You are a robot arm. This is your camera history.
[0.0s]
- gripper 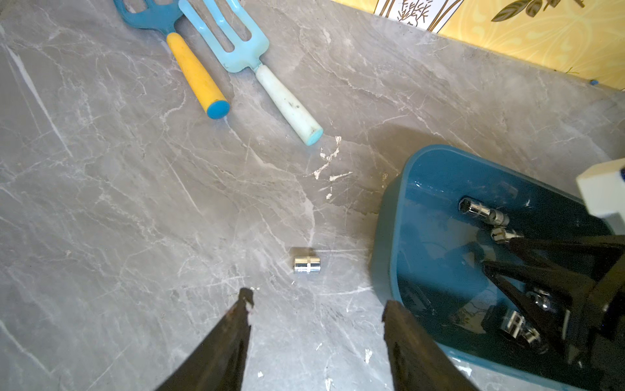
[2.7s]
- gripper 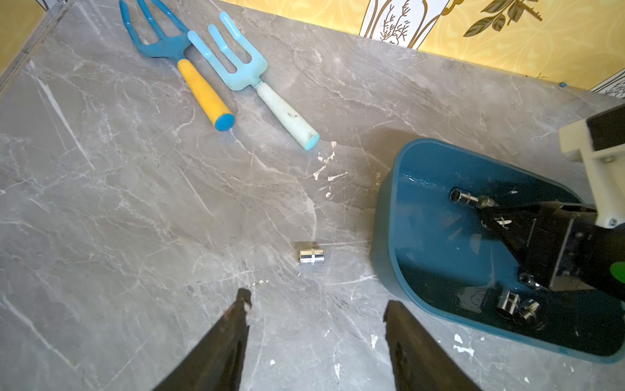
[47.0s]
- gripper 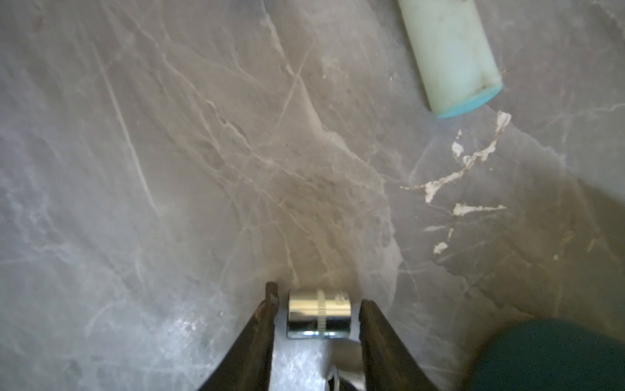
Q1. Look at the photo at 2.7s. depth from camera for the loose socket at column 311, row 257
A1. Seen from the camera, the loose socket at column 311, row 257 lies at a depth of 0.221 m.

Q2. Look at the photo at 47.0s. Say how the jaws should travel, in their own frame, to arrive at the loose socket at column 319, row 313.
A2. Along the gripper's own axes, the loose socket at column 319, row 313 is offset from the fingertips by 0.002 m to the right, 0.005 m up and 0.004 m back.

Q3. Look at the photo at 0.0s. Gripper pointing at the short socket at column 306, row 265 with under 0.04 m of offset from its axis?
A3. no

